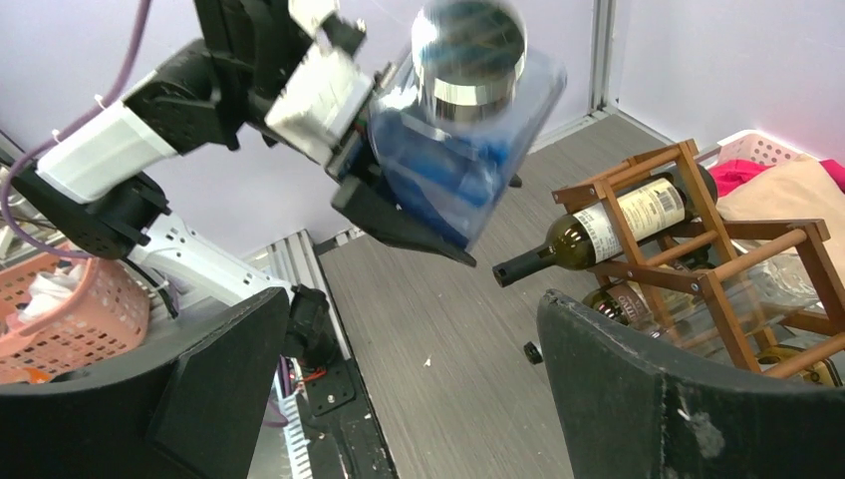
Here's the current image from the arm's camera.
1. If the gripper sweeps from the far left of the camera view to the far right, does it pass the bottle near (582, 241) before or after passing its current position?
A) before
B) after
B) after
2. Of two statements, 'the bottle near (582, 241) is left of the centre' and 'the bottle near (582, 241) is right of the centre', which is false, the second or the first?
A) the first
B) the second
A) the first
3. Between the rack near (802, 235) and the image centre, which has the smaller pixel x-coordinate, the object or the centre?
A) the object
B) the centre
B) the centre
